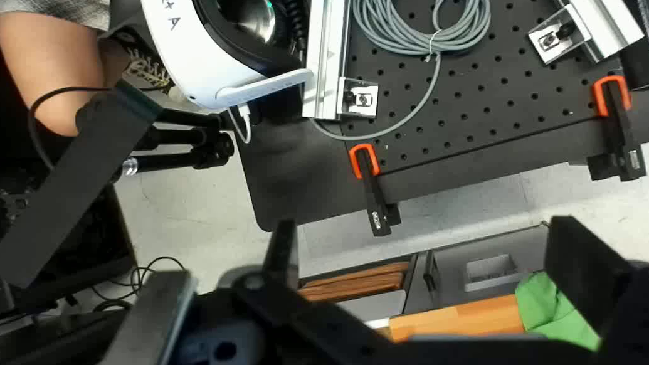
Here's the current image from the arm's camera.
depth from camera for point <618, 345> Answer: Roughly 8.2 cm
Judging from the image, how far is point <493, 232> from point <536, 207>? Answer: Roughly 12.9 cm
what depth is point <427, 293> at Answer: Roughly 82.7 cm
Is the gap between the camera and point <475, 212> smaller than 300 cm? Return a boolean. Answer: True
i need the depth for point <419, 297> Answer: Roughly 81.5 cm
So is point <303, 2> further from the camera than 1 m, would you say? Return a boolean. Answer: False
